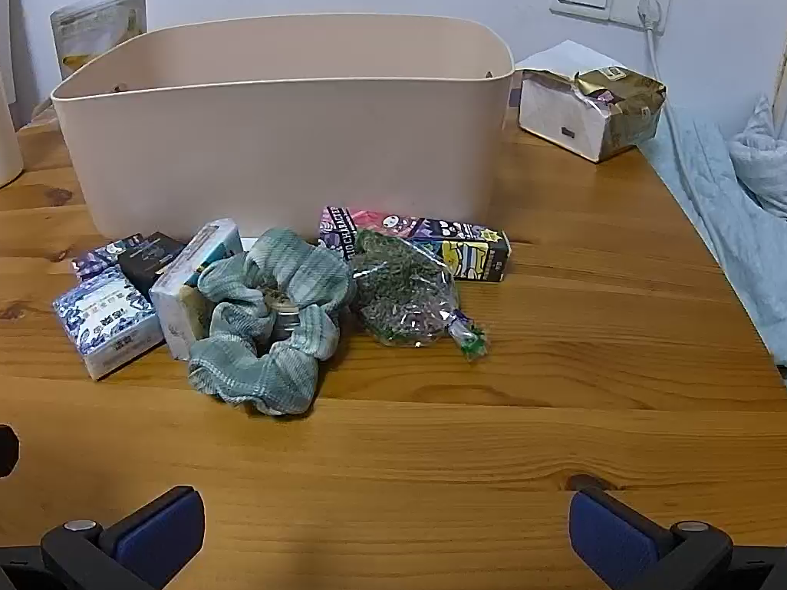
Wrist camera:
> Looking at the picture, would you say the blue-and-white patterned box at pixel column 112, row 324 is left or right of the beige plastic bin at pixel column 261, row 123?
left
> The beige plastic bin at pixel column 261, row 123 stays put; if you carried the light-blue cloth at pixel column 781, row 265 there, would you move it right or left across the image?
left
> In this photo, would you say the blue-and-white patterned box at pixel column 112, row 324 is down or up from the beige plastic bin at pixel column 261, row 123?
down
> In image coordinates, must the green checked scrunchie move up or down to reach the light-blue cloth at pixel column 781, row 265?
up
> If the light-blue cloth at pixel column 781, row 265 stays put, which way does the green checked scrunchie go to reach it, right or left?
right
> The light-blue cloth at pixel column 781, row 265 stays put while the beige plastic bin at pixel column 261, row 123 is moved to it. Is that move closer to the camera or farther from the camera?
farther
